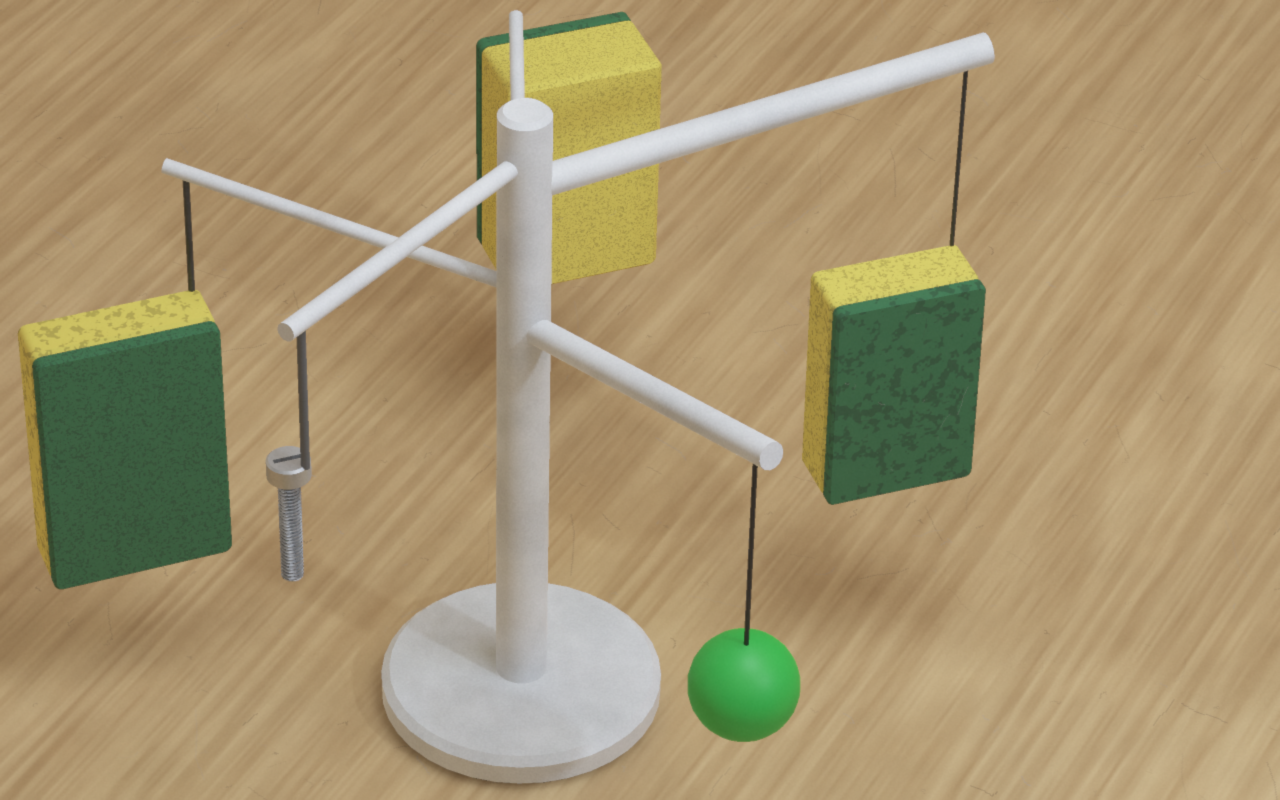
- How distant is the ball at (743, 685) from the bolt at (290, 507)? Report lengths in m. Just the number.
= 0.17
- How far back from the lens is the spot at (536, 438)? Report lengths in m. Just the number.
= 1.56
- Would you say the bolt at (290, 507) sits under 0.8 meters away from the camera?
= No.
